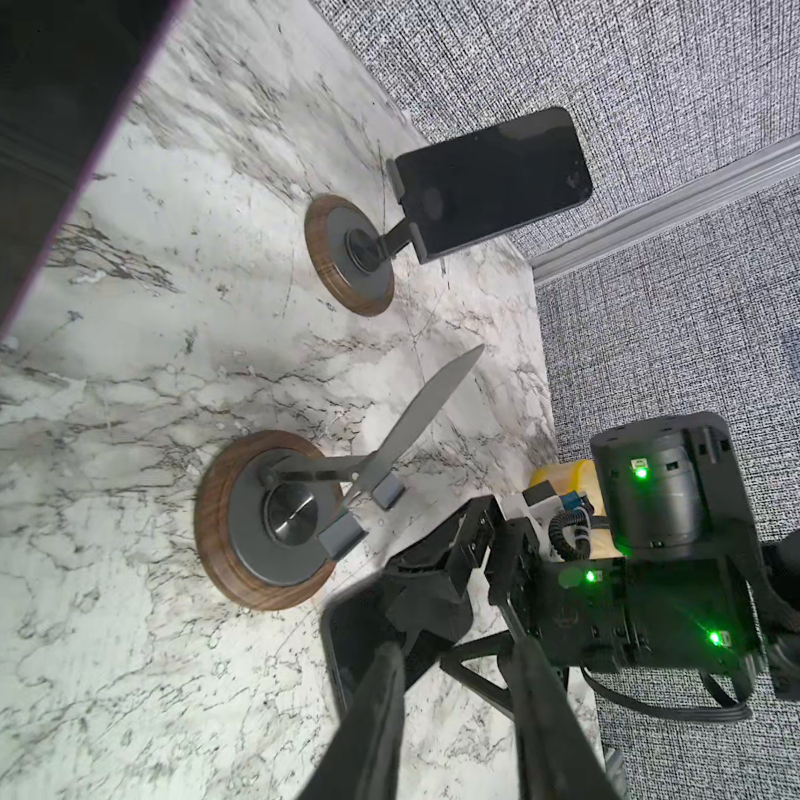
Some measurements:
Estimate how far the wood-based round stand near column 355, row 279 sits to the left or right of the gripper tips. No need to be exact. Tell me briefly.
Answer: Probably 0.07 m to the left.
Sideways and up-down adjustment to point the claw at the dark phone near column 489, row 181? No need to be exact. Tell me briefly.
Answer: 0.03 m to the right and 0.08 m up, then it's aligned.
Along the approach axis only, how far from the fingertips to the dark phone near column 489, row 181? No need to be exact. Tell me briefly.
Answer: I'd say 0.30 m.
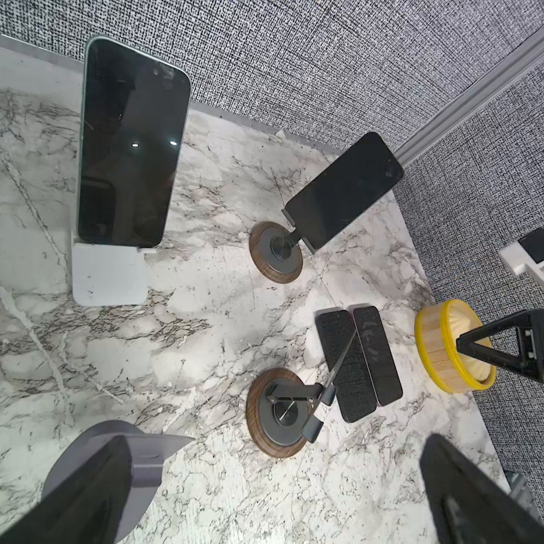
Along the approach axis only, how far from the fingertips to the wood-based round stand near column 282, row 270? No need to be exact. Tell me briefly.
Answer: I'd say 0.33 m.
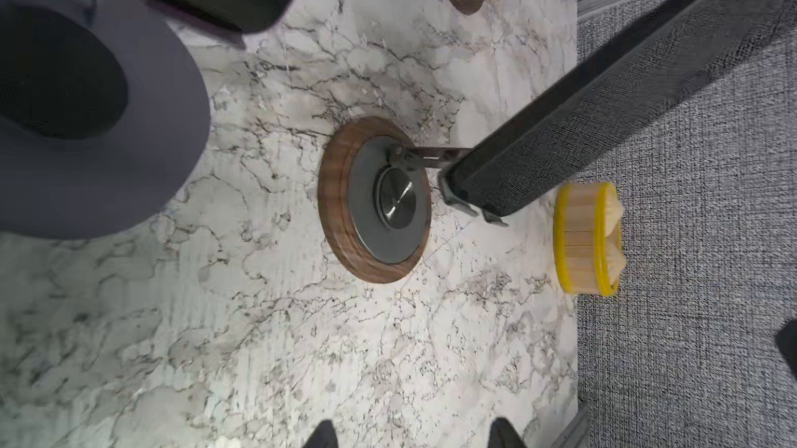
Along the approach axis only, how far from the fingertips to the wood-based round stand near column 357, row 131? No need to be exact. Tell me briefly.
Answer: I'd say 0.13 m.
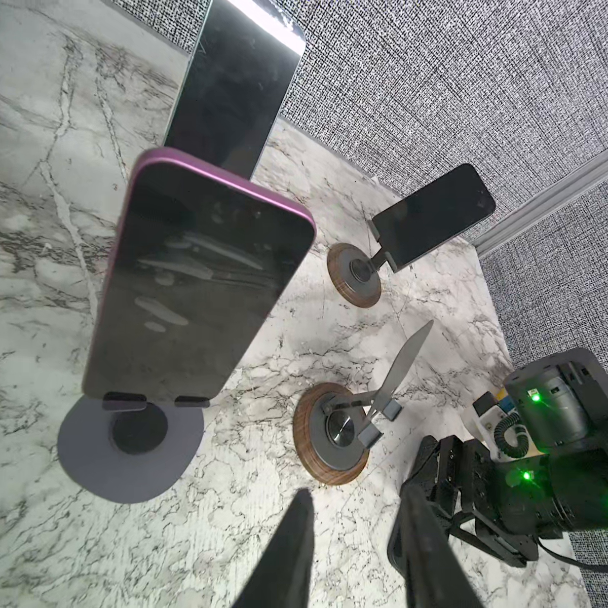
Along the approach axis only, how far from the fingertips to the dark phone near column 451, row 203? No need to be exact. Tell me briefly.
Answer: I'd say 0.36 m.
